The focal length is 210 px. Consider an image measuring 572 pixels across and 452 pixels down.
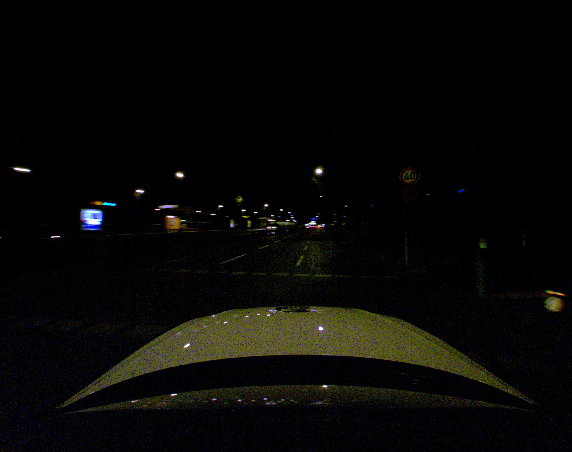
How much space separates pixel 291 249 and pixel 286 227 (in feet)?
195

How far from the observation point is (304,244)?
18.3m

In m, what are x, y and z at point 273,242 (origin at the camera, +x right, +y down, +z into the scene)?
(-1.65, 1.67, 21.09)

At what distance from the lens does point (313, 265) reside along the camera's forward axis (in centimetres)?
851

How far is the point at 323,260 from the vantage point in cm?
972

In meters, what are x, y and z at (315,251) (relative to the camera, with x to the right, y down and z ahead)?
(1.55, 1.65, 13.23)

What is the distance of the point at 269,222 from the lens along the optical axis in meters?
60.2

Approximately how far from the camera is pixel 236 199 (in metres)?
66.2

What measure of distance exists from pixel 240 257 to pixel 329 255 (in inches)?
185

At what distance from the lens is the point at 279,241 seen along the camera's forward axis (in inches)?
878

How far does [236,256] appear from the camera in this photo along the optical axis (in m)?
10.9

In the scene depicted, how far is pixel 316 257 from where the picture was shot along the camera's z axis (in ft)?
35.7

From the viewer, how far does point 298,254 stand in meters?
11.9

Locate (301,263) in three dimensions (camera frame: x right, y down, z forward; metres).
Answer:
(0.48, 1.59, 8.88)
